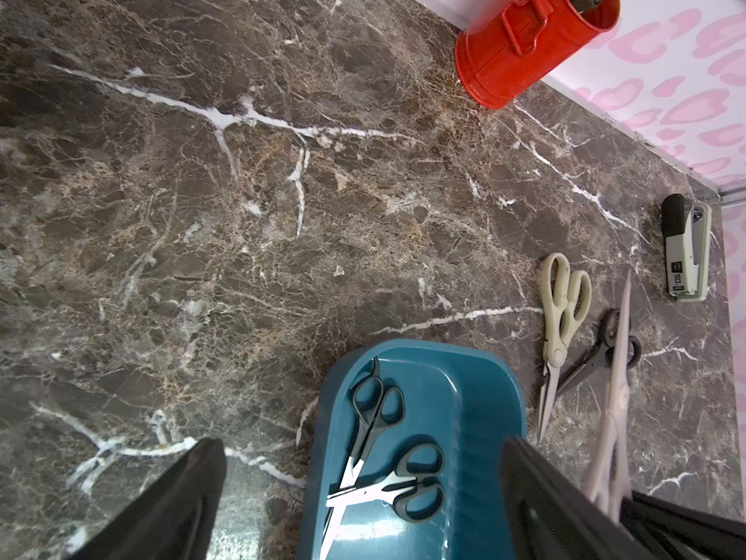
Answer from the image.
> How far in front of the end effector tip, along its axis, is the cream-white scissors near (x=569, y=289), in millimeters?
Approximately 273 mm.
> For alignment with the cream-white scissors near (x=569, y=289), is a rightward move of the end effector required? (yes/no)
Yes
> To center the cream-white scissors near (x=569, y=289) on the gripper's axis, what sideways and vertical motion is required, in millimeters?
Right by 249 mm / down by 105 mm.
